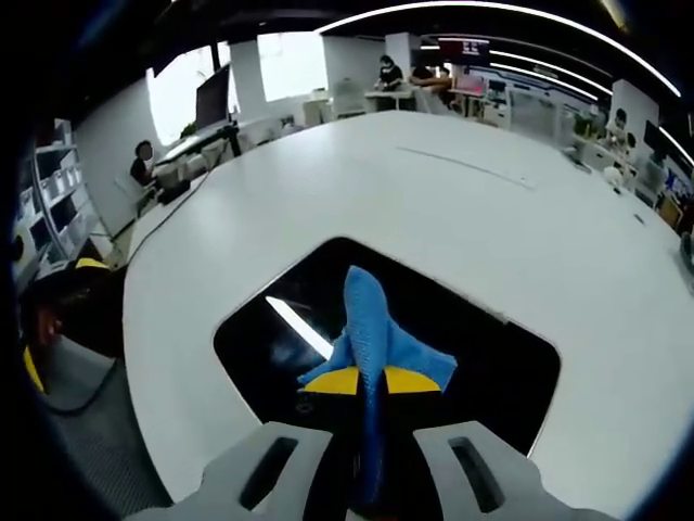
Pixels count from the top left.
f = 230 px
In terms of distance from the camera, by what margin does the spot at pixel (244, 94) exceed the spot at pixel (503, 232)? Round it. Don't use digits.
three hundred twelve centimetres
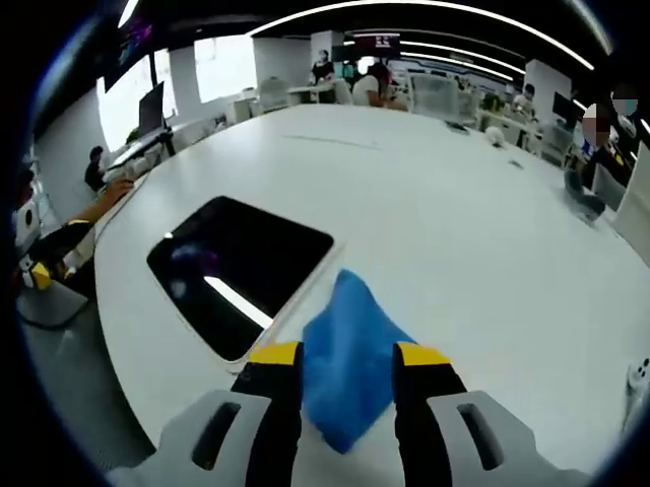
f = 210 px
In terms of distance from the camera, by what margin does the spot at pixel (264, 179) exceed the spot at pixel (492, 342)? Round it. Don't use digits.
twenty centimetres
